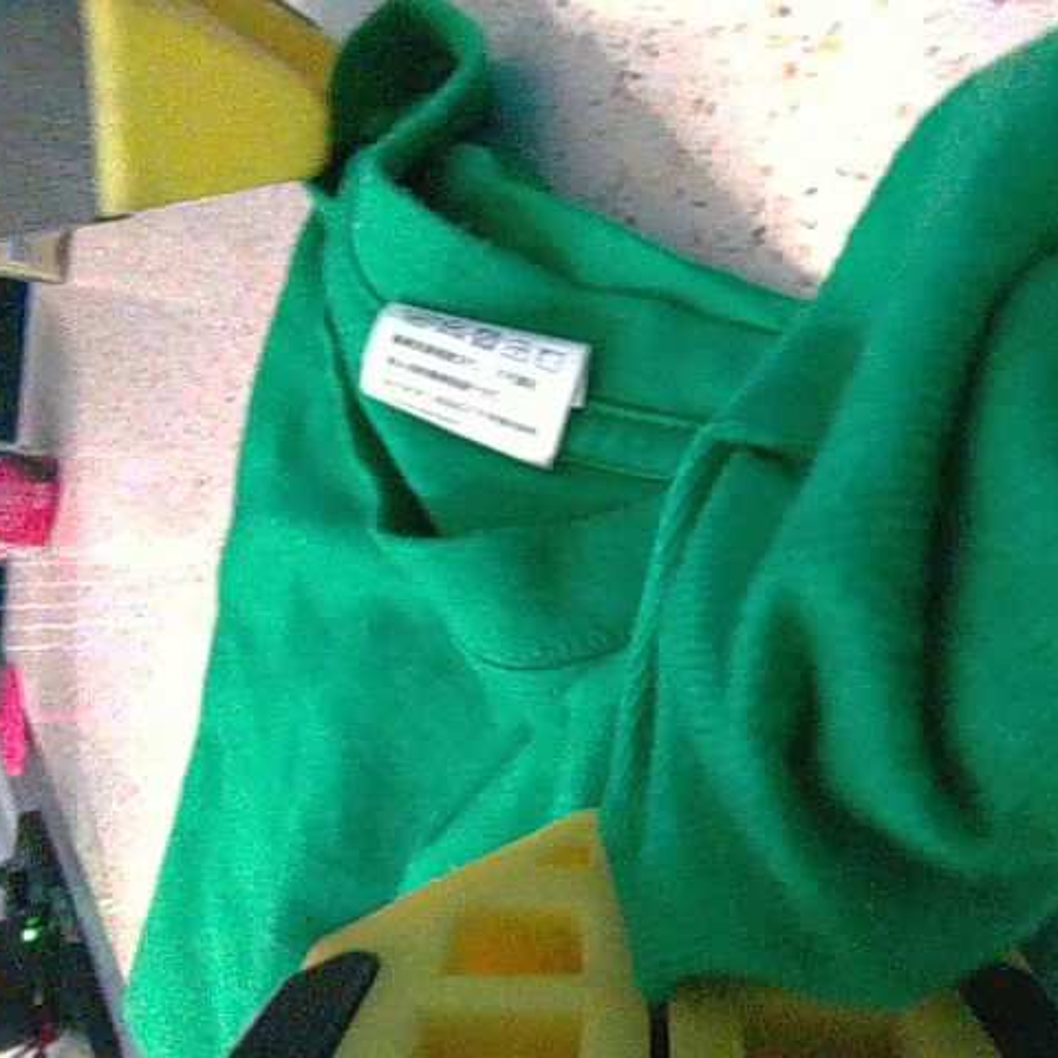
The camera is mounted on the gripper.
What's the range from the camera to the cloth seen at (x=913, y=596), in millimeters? around 62 mm
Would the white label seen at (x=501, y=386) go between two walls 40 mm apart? yes
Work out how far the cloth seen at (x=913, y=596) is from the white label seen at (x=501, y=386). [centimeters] around 8.8 cm
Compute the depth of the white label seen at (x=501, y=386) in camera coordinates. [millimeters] around 135 mm
